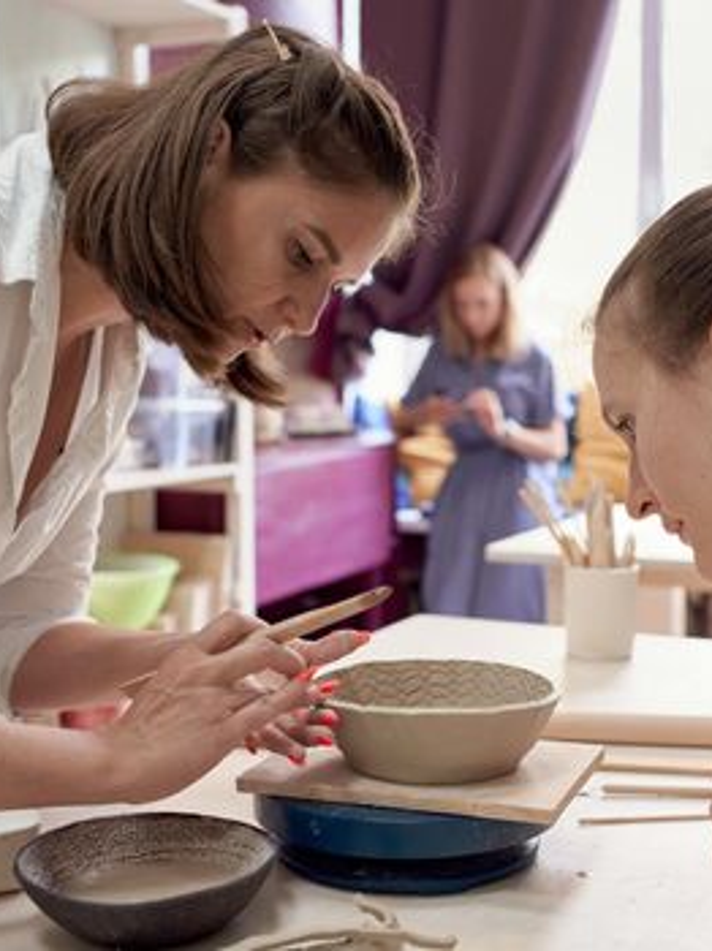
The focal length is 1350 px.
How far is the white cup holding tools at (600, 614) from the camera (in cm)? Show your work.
Edges: (600, 567), (600, 662)
Actual size across the view ~ 12.6 cm
Size in the image = 662 - 567 = 95 px
Distance from the camera = focal length * actual size / size in the image = 1350 * 12.6 / 95 = 179.1 cm
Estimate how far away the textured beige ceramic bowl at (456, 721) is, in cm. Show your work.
Edges: (325, 704), (556, 704)
Actual size across the view ~ 18.4 cm
Size in the image = 556 - 325 = 231 px
Distance from the camera = focal length * actual size / size in the image = 1350 * 18.4 / 231 = 107.5 cm
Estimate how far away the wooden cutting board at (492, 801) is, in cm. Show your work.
Edges: (236, 783), (586, 783)
Actual size across the view ~ 28.0 cm
Size in the image = 586 - 236 = 350 px
Distance from the camera = focal length * actual size / size in the image = 1350 * 28.0 / 350 = 108.0 cm
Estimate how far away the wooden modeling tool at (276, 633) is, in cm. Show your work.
Edges: (126, 688), (391, 594)
Actual size across the view ~ 25.1 cm
Size in the image = sqrt((391 - 126)**2 + (688 - 594)**2) = 281 px
Distance from the camera = focal length * actual size / size in the image = 1350 * 25.1 / 281 = 120.6 cm
